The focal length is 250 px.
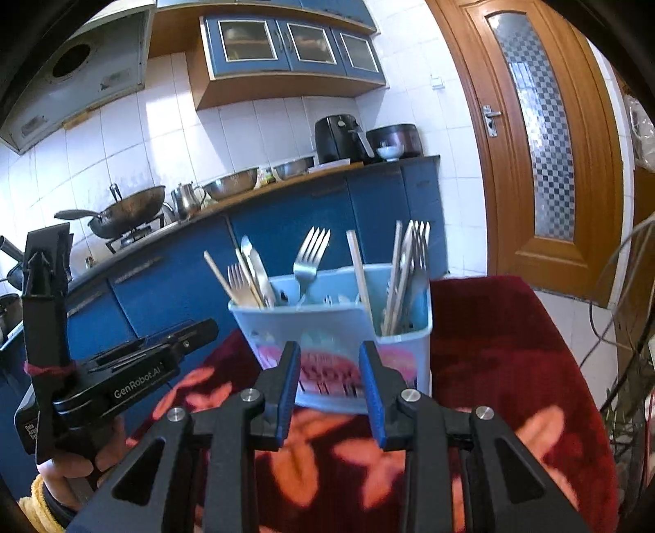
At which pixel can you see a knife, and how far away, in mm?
(256, 265), 280 mm

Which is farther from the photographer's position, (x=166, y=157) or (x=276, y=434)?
(x=166, y=157)

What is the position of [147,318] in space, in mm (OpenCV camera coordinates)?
(-488, 91, 547)

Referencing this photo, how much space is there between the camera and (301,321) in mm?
207

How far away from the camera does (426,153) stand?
51.86 inches

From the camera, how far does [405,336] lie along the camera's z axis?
0.194 metres

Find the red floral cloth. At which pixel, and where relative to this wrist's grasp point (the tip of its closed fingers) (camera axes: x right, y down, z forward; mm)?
(500, 349), offset (221, 46, 133)

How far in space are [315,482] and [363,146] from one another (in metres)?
1.224

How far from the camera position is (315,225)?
844 mm

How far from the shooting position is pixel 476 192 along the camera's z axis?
3.960ft

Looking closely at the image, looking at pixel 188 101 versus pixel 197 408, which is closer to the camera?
pixel 197 408

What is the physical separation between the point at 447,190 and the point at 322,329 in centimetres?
149.0

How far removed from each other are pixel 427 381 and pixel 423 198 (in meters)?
1.249

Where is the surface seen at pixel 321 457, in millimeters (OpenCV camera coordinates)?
(-6, 165, 200)

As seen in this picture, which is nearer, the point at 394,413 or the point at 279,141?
the point at 394,413

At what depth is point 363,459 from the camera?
0.619 ft

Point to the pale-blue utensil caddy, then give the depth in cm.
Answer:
(340, 349), 20.9 cm

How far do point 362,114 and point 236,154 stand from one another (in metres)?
0.986

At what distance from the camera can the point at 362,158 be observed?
3.677 ft

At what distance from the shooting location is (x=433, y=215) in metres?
1.349
